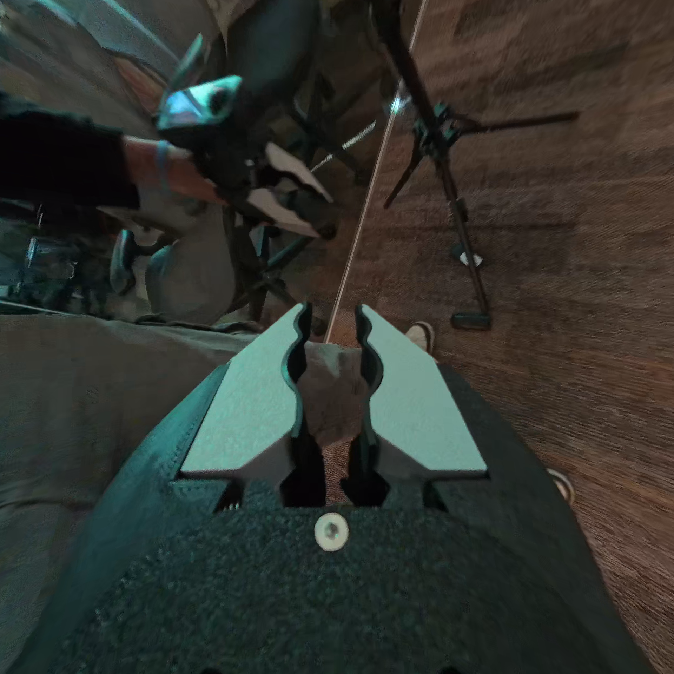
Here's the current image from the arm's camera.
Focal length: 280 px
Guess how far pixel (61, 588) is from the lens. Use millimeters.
47

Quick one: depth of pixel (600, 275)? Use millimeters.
661

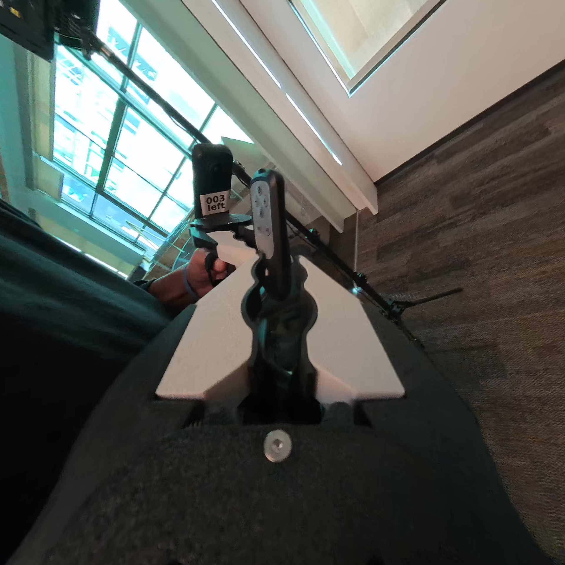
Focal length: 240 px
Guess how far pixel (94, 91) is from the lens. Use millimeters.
2182

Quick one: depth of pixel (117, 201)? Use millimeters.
3249

